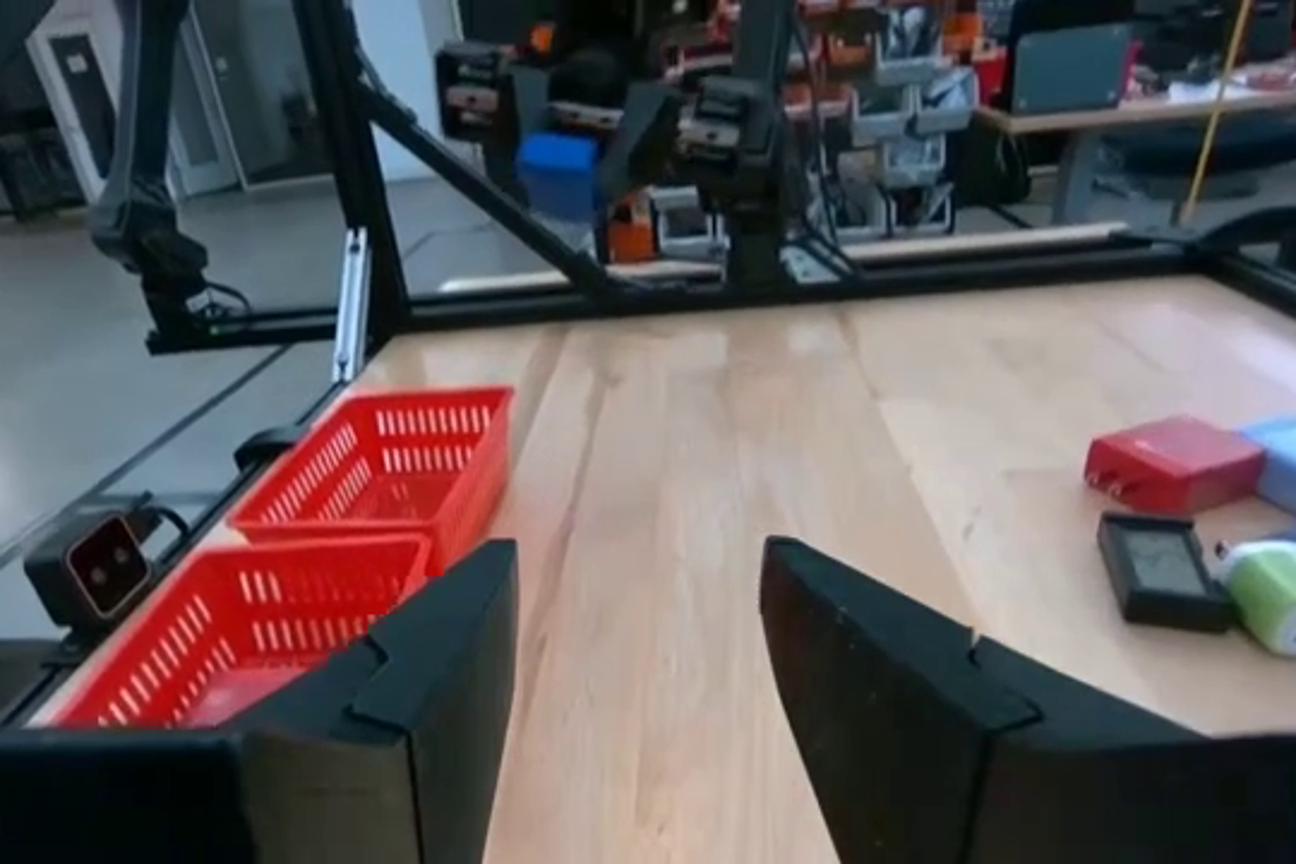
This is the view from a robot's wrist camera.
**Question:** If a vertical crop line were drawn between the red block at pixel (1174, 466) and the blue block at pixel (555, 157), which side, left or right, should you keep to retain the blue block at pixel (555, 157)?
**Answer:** Left

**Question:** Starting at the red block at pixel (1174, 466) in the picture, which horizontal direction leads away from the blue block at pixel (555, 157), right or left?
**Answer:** Right

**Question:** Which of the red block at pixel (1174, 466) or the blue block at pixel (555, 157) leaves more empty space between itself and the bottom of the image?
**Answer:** The blue block

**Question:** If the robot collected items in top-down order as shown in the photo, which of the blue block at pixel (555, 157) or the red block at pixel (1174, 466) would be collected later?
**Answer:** The red block

